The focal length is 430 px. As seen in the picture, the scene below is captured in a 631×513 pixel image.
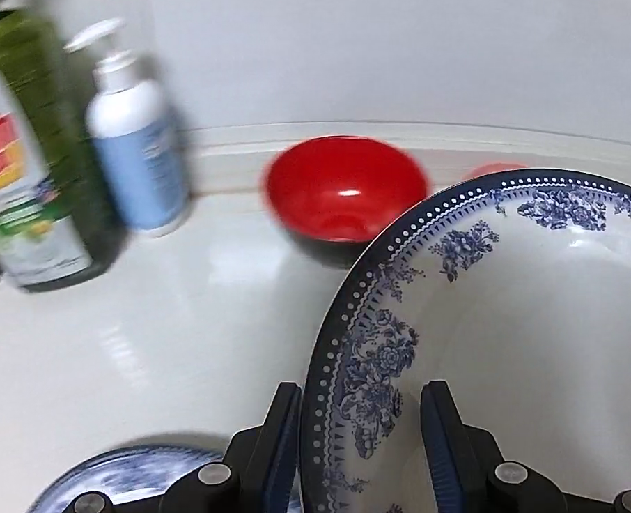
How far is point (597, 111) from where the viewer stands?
0.34 meters

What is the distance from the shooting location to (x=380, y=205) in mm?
336

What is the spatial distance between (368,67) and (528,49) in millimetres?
140

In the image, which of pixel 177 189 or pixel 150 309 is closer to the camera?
pixel 150 309

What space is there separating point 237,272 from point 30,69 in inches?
8.29

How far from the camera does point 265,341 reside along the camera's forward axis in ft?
0.93

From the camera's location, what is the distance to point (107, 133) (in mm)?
266

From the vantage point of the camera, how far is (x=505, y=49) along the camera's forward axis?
0.992 feet

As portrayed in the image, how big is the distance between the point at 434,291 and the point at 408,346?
0.065 ft

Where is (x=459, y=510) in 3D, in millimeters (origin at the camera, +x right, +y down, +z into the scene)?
(25, 45, 63)

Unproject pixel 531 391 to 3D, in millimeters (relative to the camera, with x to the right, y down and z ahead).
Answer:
(66, 41, 115)

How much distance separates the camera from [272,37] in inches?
11.68

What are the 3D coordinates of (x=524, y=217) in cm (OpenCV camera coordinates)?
(7.4, -1.5, 14.0)

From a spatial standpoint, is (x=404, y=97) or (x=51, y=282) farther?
(x=404, y=97)

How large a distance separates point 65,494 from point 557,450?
244 millimetres

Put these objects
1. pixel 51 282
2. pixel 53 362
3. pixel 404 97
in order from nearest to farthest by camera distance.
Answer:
pixel 53 362 → pixel 51 282 → pixel 404 97

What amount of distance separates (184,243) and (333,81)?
0.18 m

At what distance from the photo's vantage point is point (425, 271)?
13.0 cm

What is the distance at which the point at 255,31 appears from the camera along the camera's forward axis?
0.29 m

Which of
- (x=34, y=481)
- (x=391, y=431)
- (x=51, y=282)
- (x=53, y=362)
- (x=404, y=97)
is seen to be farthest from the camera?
(x=404, y=97)

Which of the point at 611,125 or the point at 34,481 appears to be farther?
the point at 611,125

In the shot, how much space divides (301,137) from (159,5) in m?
0.17

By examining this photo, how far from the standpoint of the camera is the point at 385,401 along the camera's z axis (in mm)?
111
